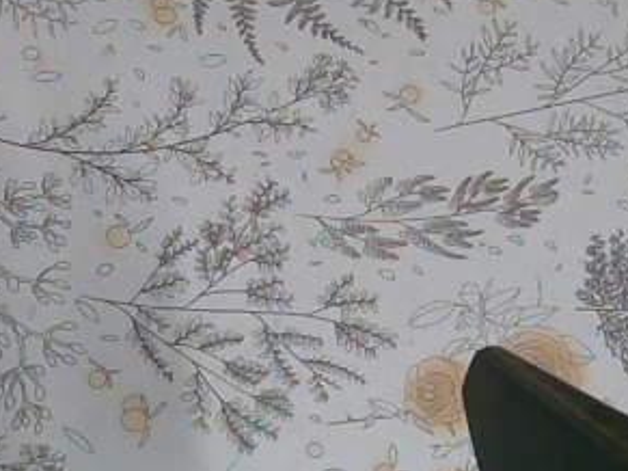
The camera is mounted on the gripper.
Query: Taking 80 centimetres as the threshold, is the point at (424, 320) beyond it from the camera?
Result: No
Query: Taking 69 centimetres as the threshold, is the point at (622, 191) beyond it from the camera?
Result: No
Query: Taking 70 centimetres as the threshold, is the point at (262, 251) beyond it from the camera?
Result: No
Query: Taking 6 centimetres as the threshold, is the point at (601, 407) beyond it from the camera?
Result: Yes
